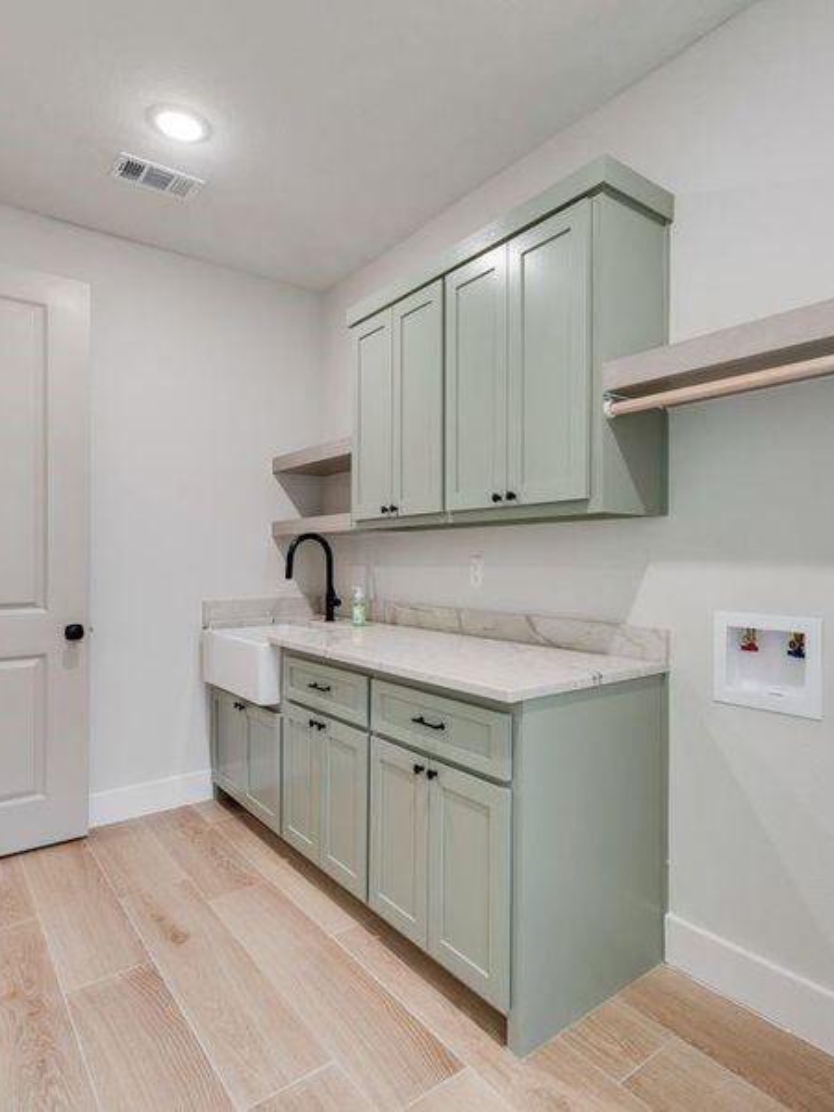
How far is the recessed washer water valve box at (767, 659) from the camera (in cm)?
180.9
